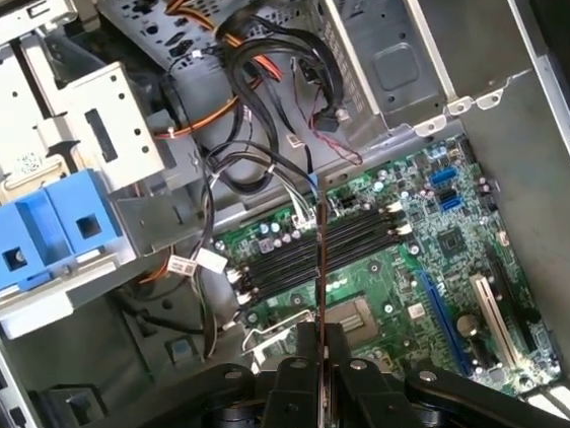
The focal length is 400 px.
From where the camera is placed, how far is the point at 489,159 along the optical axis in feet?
1.075

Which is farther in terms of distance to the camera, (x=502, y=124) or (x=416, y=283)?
(x=416, y=283)

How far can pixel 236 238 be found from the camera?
0.357 m

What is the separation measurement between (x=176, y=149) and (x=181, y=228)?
0.063 metres

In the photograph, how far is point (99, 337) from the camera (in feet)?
1.100

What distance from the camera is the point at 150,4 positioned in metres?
0.241

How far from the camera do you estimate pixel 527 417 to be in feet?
0.288

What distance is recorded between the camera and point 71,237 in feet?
0.670

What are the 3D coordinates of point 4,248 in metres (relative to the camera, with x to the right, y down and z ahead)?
(-0.144, 0.018, 0.206)

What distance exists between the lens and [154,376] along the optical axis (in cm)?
37.2

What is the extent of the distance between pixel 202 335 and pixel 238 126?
19.2 centimetres

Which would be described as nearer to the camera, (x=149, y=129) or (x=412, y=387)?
(x=412, y=387)

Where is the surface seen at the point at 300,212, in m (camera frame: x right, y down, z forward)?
(0.012, -0.001, 0.315)

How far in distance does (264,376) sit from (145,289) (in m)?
0.284

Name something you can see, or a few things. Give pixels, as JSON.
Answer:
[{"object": "ram", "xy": [322, 269]}]

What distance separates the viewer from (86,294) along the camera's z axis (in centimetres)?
23.5

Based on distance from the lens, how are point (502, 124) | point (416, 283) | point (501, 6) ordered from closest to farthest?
point (501, 6) < point (502, 124) < point (416, 283)

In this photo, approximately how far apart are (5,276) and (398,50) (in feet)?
1.108
